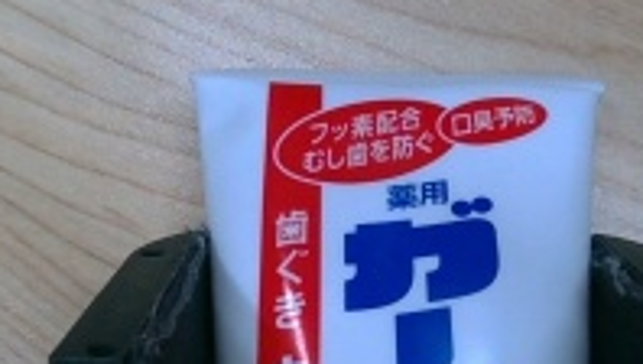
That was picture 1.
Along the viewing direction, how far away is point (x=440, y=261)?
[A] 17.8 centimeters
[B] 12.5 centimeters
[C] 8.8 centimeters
C
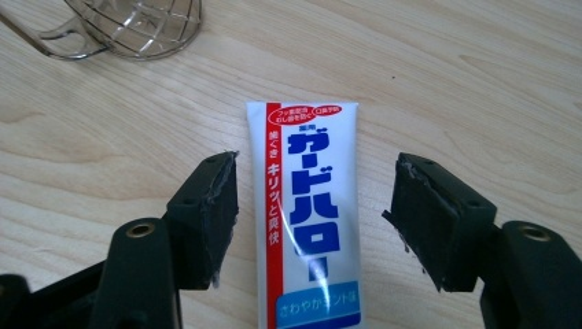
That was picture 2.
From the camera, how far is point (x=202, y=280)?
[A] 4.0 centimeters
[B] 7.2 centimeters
B
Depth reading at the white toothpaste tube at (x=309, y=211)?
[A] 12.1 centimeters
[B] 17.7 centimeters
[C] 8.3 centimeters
A
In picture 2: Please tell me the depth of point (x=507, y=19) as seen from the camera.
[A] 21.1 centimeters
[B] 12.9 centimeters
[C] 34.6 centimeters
A
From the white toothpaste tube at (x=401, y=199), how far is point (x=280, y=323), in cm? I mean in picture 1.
2.3 centimeters
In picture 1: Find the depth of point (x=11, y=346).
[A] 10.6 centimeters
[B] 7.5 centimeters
A
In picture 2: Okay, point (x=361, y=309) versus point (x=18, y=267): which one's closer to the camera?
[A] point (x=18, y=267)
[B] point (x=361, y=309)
B
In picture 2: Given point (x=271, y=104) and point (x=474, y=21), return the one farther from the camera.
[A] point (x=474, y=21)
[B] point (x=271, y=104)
A
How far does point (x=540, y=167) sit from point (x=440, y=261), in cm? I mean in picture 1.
2.0 centimeters
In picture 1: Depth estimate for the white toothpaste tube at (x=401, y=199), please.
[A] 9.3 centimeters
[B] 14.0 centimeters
A
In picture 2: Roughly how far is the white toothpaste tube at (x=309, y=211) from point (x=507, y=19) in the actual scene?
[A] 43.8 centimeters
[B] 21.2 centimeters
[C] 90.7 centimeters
B
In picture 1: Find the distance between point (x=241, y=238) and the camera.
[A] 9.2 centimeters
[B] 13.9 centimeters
A
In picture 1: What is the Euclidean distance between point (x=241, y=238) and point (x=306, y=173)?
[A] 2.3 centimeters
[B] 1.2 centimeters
B
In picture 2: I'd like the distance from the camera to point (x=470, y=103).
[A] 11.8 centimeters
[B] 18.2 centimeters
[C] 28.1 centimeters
B
